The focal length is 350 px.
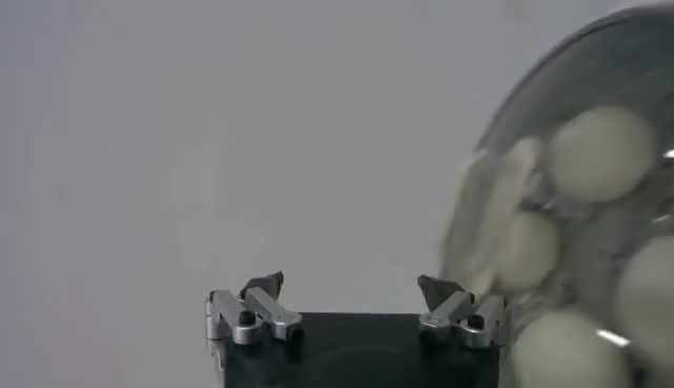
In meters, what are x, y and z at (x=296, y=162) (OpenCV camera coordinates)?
(-0.067, -0.052, 0.554)

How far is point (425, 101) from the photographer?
55.1 centimetres

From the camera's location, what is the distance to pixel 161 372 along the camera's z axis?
0.619 meters

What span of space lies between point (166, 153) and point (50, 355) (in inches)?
16.58

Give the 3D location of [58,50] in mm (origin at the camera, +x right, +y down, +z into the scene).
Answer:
(-417, -215, 510)

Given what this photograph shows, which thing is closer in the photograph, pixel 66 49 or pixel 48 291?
pixel 66 49

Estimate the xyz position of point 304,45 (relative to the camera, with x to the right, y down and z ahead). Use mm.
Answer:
(-52, -228, 529)

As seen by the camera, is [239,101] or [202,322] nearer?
[239,101]

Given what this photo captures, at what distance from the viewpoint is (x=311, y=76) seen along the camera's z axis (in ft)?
1.756

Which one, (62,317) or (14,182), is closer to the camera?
(14,182)

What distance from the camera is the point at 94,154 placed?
1.771 ft

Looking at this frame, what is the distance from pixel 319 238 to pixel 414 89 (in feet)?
0.941

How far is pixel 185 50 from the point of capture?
1.716 feet

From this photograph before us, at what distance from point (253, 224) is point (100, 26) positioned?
14.58 inches

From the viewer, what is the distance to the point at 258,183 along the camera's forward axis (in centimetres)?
55.8

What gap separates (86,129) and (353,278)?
48.8cm

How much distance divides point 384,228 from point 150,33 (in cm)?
47.3

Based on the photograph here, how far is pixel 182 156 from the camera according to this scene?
1.796ft

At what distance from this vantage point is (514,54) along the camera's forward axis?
1.786 ft

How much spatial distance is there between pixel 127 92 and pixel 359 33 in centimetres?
36.7

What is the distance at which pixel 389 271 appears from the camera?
59.6cm
